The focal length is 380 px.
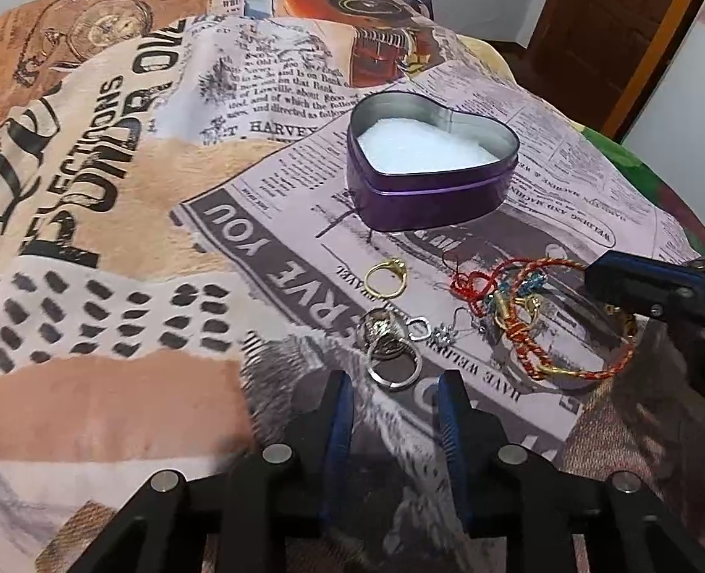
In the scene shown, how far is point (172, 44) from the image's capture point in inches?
10.00

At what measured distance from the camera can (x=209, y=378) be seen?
113 mm

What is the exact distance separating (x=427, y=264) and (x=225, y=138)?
150 millimetres

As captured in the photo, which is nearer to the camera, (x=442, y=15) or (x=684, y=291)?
(x=684, y=291)

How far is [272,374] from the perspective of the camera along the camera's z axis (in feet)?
0.399

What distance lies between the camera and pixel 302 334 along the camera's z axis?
0.475ft

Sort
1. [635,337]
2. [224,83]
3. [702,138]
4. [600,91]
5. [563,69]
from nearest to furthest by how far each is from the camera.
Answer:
1. [635,337]
2. [224,83]
3. [702,138]
4. [600,91]
5. [563,69]

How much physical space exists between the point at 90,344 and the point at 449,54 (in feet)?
1.275

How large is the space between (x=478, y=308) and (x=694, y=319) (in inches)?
3.61

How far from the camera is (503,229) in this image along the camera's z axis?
0.189 meters

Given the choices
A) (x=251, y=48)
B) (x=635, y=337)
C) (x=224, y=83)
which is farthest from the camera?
(x=251, y=48)

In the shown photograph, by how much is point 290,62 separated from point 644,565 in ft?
1.083

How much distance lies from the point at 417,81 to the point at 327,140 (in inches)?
4.41

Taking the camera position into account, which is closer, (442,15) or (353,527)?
(353,527)

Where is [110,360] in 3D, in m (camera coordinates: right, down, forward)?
(-0.084, 0.025, 0.110)

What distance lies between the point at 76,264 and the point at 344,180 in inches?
5.92

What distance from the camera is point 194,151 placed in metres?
0.212

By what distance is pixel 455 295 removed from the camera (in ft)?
0.535

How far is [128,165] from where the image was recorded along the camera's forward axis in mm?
181

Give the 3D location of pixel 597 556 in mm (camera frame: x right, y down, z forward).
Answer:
(44, 51, 46)

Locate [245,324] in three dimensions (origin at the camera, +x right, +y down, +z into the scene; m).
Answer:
(-0.040, 0.014, 0.137)

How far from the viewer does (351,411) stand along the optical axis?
4.42 inches
